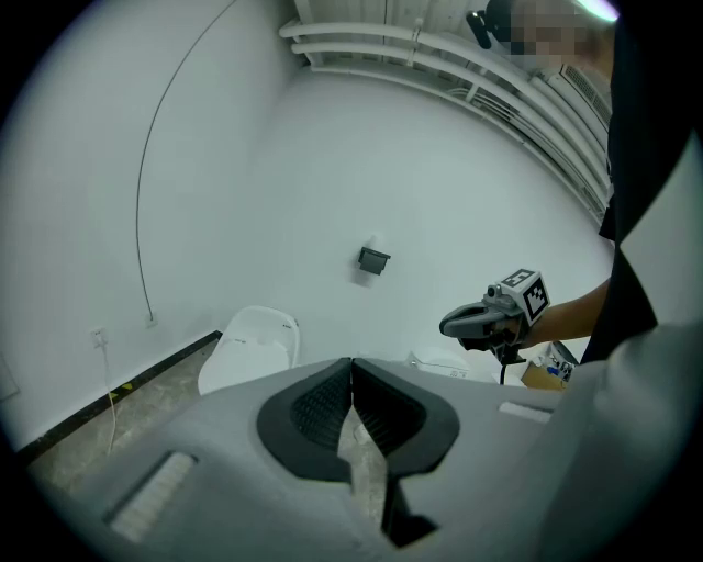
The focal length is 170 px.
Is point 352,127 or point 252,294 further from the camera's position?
point 252,294

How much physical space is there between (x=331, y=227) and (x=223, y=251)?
0.898 meters

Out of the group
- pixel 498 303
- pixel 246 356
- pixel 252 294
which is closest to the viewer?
pixel 498 303

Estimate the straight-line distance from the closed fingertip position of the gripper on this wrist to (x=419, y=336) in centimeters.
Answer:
122.4

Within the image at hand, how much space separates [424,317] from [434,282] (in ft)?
0.878

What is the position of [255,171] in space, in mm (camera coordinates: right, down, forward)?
(-723, -804, 1002)

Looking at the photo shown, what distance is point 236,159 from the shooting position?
90.8 centimetres

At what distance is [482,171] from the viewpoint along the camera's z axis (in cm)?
90.1

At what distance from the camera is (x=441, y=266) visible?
1064mm

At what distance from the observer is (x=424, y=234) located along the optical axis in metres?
1.030

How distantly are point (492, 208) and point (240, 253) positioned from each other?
1925mm

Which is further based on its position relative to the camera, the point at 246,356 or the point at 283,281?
the point at 283,281

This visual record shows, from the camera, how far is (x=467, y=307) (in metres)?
0.285

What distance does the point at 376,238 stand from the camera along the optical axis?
3.464ft

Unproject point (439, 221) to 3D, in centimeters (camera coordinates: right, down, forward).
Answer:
(58.7, -39.2, 100.5)

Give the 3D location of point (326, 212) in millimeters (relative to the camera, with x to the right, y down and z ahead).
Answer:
(-169, -441, 1037)

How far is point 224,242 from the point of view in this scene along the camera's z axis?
3.622 ft

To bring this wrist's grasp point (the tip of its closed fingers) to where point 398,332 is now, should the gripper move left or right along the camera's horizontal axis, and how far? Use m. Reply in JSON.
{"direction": "right", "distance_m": 0.328}

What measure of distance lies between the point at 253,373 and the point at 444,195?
1.495 meters

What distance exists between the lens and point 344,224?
1.049 meters

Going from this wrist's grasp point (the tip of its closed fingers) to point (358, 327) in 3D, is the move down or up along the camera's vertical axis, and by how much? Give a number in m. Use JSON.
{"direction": "down", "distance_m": 0.299}

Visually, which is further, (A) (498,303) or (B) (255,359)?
(B) (255,359)

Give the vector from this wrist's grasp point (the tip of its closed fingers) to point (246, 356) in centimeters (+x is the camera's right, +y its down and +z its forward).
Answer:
(-53.1, 32.7, 58.4)

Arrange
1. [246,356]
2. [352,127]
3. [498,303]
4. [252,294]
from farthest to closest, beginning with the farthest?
[252,294] → [352,127] → [246,356] → [498,303]

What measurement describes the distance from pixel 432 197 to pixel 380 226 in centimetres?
41.0

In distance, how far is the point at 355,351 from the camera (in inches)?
47.31

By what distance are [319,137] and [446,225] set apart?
1071mm
